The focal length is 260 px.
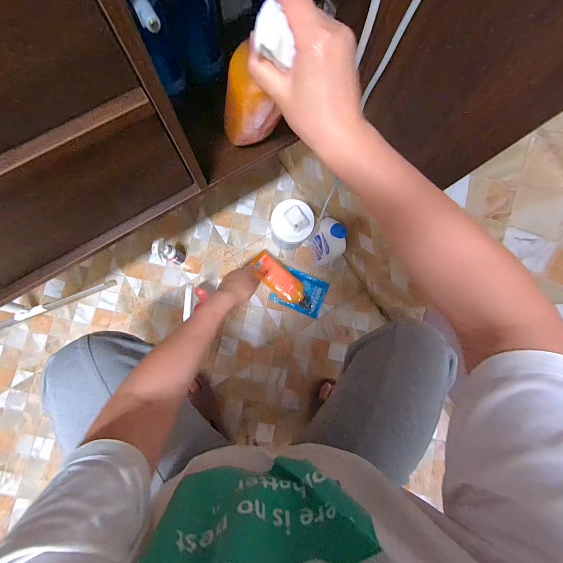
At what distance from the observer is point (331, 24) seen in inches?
7.69

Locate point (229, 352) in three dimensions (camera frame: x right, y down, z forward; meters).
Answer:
(-0.152, 0.210, 0.772)

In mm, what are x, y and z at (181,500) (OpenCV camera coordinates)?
(-94, 206, 246)

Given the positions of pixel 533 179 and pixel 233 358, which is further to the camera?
pixel 233 358

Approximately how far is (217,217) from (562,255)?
743 mm

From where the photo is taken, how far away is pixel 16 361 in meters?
0.734

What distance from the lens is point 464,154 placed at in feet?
0.895

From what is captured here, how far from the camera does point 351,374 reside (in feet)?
1.643

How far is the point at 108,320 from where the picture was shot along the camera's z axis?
0.761 metres

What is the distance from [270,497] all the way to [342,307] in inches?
23.46

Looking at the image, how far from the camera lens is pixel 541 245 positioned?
0.294 m

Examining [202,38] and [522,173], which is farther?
[202,38]

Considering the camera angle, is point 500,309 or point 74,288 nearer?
point 500,309

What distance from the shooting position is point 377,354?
475mm

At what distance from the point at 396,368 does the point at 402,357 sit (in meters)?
0.022

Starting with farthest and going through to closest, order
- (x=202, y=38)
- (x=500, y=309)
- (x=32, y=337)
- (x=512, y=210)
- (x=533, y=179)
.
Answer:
(x=32, y=337), (x=202, y=38), (x=512, y=210), (x=533, y=179), (x=500, y=309)

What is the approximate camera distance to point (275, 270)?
742 millimetres

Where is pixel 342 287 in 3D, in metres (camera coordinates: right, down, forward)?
(0.186, 0.019, 0.802)

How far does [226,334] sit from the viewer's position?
2.540 feet

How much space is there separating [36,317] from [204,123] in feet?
2.418

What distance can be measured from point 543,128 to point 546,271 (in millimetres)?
158

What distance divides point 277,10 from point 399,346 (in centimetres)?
44.8

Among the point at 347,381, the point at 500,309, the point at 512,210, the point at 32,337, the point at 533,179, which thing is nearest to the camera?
the point at 500,309
